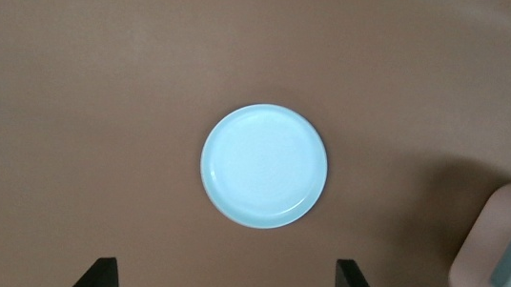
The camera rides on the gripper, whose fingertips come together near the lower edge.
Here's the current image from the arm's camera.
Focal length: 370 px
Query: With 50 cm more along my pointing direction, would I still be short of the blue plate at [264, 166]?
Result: no
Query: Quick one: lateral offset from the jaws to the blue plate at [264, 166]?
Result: Close to 32 mm right.
